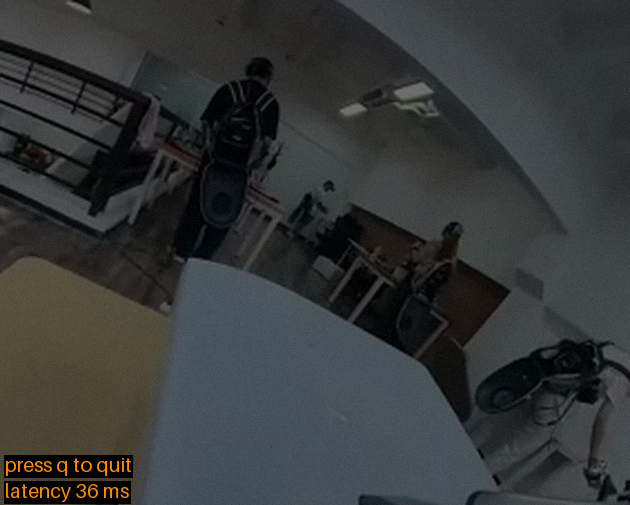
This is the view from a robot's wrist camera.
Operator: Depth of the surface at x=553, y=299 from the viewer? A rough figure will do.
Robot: About 10 ft.
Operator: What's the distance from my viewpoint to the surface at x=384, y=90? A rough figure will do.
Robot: About 17 ft.
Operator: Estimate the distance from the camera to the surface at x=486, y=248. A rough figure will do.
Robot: About 14 ft.
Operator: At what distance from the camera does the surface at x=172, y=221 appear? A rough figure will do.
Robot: About 12 ft.
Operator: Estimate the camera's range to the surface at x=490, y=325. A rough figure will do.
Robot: About 11 ft.
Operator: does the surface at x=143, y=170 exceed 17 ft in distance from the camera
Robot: No.
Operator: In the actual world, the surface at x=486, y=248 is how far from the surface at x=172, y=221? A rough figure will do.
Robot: About 13 ft.
